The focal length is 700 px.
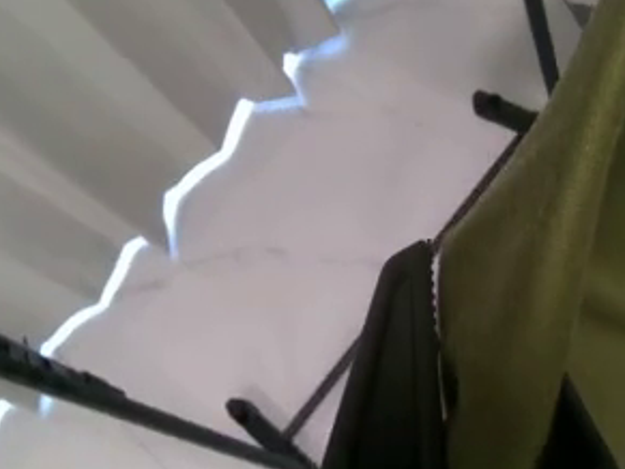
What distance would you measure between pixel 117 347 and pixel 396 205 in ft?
2.081

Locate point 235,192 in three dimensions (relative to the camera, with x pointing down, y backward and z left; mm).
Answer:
(-85, -1505, 158)

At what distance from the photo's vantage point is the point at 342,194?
1.382 meters

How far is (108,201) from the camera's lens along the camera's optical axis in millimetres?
1443

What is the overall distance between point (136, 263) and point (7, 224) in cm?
27.9

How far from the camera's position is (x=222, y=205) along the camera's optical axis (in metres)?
1.504

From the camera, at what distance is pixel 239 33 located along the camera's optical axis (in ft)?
4.652

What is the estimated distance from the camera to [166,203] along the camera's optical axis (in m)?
1.539

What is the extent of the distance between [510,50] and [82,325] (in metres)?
1.040

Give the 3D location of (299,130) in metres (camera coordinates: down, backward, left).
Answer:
(-0.217, -1.508, 0.023)

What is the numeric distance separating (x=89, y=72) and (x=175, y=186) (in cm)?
32.2

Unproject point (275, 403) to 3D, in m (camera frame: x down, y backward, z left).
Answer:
(0.298, -1.228, 0.062)

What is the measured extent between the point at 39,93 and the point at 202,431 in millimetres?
698

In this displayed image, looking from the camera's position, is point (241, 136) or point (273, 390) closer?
point (273, 390)

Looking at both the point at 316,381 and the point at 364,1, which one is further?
the point at 364,1

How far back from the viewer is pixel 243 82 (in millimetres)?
1524

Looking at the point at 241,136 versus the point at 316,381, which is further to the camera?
the point at 241,136

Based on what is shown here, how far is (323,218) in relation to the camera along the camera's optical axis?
137.5cm

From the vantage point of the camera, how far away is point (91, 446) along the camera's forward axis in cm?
136.0

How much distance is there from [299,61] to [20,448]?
998 millimetres

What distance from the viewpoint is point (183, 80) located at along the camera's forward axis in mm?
1440
